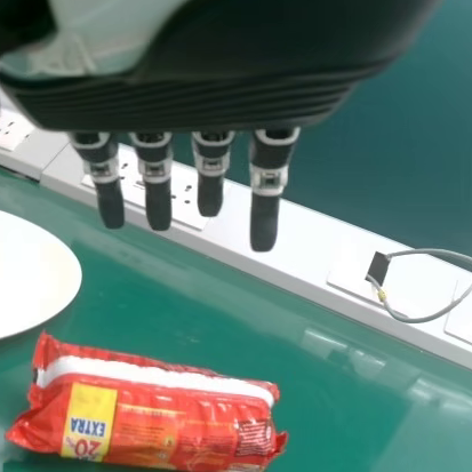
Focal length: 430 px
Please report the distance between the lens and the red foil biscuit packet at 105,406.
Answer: 19.9 centimetres
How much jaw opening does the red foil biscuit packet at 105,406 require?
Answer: 5.6 centimetres
